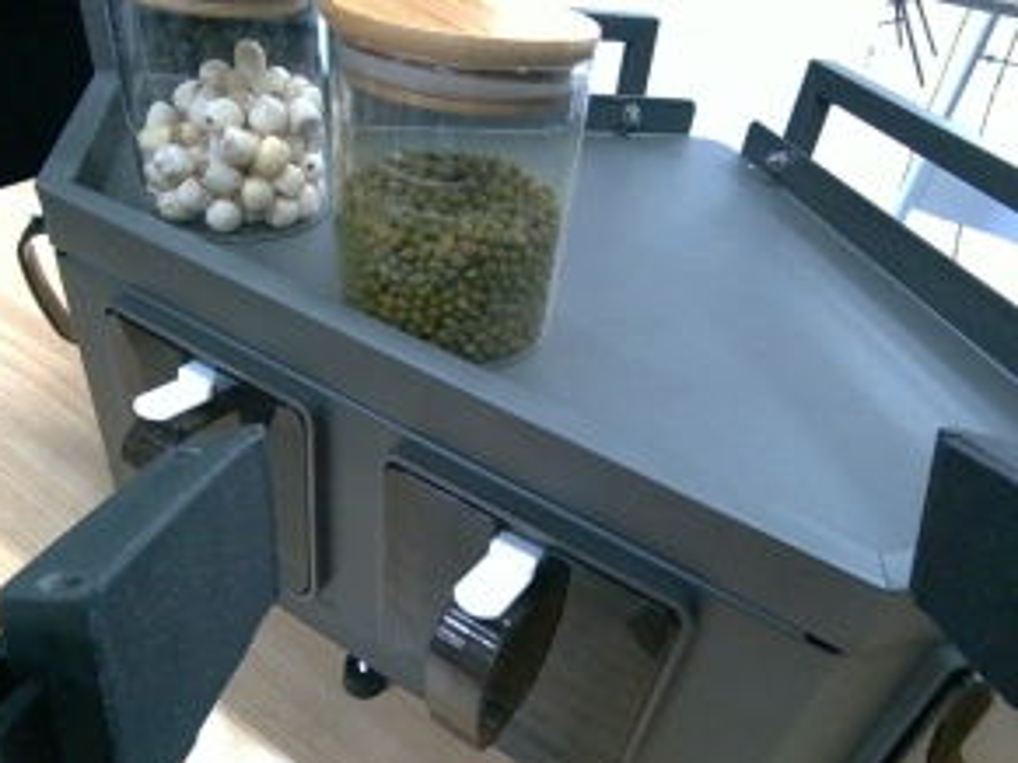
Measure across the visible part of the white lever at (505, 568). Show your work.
Real span ≈ 2.2 cm
Endpoints: (468, 615), (527, 542)
Span in the image = √((527 - 468)² + (615 - 542)²) = 94 px
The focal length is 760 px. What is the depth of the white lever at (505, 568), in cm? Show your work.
Depth = focal length · real span / span in the image = 760 · 2.2 / 94 = 17.8 cm
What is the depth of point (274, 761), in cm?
25.1
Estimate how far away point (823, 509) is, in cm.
18.6
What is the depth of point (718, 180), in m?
0.355
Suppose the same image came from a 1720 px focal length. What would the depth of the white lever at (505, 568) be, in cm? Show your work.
Depth = focal length · real span / span in the image = 1720 · 2.2 / 94 = 40.3 cm
